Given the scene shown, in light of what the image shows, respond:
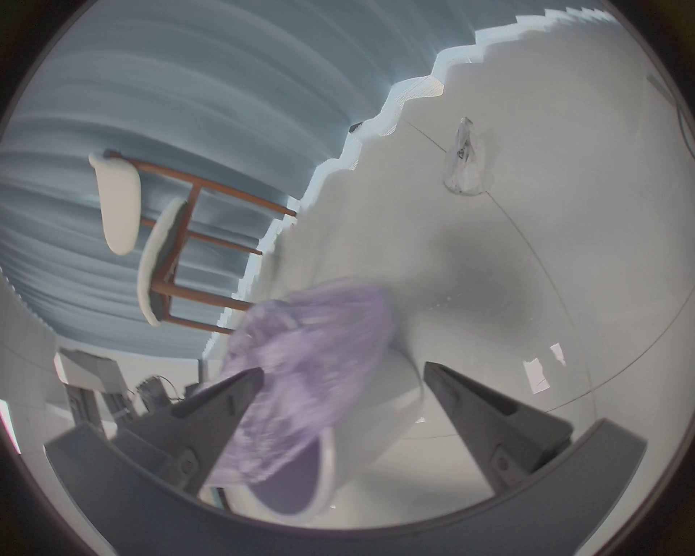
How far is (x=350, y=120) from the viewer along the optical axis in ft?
1.59

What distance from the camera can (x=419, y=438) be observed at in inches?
9.74

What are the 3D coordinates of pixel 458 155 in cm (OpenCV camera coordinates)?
(16.9, -18.6, 22.6)

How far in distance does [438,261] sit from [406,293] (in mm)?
79

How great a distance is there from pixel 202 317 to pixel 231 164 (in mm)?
1325

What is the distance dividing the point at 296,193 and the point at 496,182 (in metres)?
0.61

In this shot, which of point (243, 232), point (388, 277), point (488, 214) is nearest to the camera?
point (488, 214)

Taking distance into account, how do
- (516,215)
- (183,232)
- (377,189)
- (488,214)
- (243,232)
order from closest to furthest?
(516,215)
(488,214)
(377,189)
(183,232)
(243,232)

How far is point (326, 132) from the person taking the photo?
1.544ft

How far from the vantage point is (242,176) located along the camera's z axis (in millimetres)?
576

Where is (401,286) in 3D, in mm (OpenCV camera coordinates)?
(102, 14, 340)

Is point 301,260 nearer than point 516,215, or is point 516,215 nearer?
point 516,215

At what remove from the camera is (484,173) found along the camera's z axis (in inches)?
9.51

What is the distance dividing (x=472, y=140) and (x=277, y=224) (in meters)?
0.81

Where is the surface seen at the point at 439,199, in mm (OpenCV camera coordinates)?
(169, -144, 307)

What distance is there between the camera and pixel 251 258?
96.3 centimetres

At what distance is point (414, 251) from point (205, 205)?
0.82m

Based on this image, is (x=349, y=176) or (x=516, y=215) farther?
(x=349, y=176)

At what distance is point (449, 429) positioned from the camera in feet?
0.72

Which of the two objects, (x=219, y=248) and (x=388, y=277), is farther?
(x=219, y=248)

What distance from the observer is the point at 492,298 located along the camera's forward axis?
224 millimetres

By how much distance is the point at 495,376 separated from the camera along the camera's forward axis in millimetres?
198

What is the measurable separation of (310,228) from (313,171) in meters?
0.23
